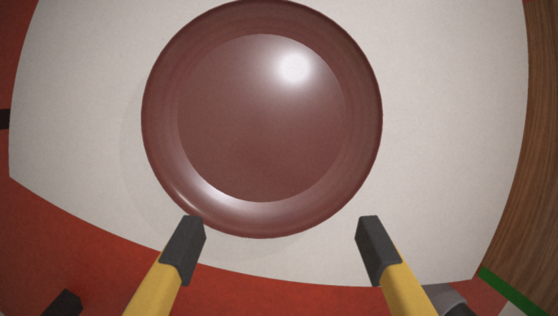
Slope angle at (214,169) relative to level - 0 degrees
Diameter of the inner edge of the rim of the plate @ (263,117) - 21.0 cm
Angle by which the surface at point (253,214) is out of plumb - 62 degrees
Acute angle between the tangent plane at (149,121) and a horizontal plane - 50 degrees
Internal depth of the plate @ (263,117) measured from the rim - 2.1 cm
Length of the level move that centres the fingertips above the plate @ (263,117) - 4.3 cm
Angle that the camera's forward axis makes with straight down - 11 degrees
